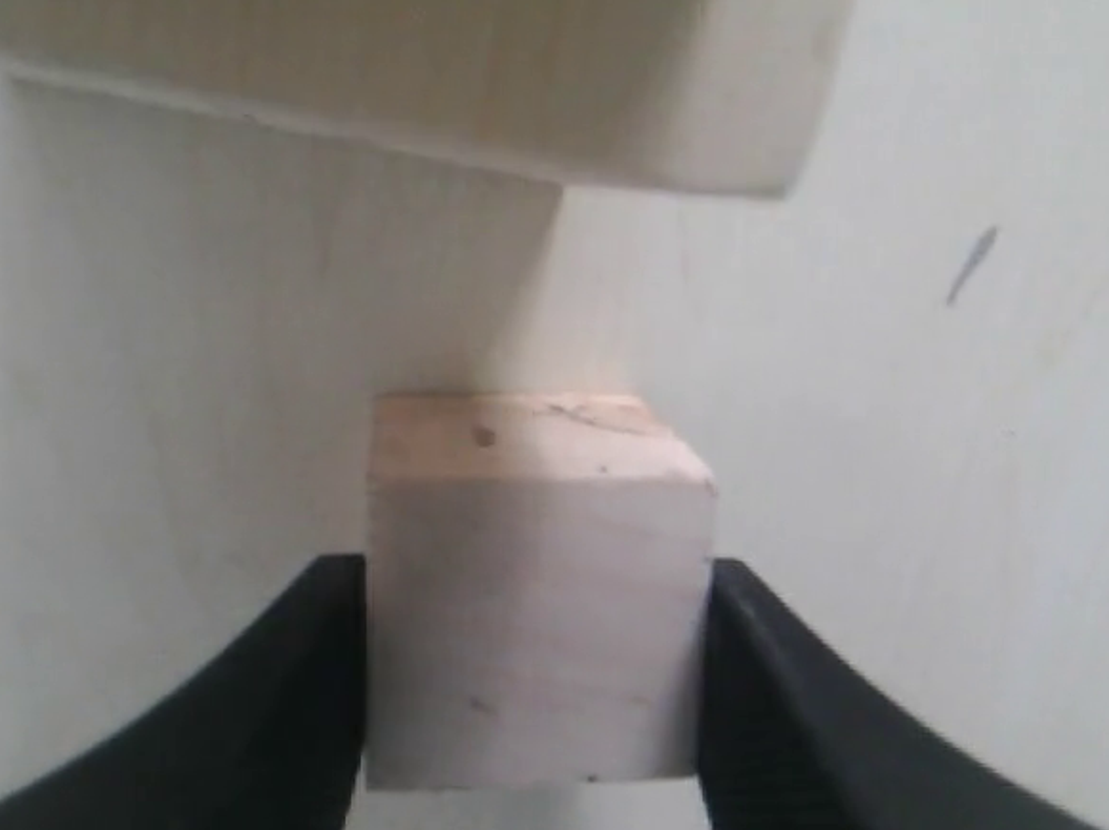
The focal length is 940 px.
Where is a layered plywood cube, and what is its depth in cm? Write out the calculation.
Location: (539, 539)
Edge pixels: (368, 592), (704, 594)
Size in pixels = √((704 − 368)² + (594 − 592)²) = 336 px
True size ≈ 3.7 cm
Distance from the camera = focal length × true size ÷ size in pixels = 940 × 3.7 ÷ 336 = 10.4 cm
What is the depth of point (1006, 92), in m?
0.14
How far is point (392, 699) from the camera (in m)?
0.10
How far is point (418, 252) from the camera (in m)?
0.13
